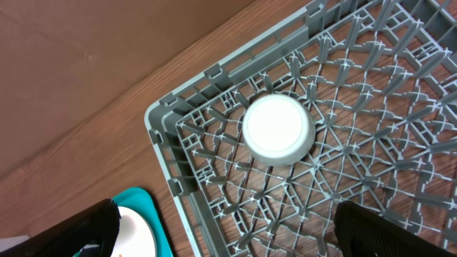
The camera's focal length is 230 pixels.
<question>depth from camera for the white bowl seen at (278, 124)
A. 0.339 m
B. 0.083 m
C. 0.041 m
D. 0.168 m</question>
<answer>A.</answer>
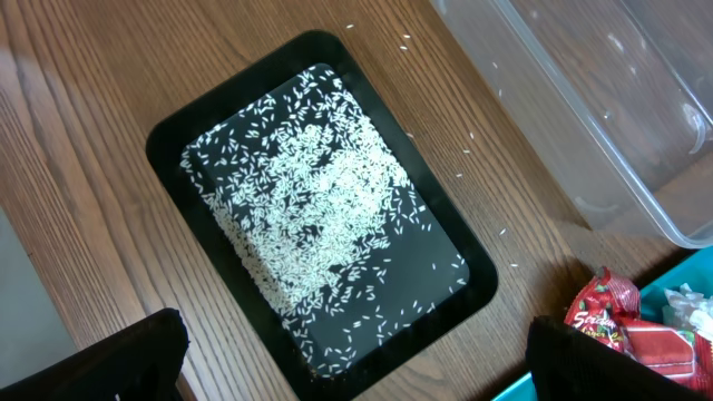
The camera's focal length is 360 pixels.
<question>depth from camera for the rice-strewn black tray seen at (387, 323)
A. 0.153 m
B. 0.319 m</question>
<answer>B.</answer>
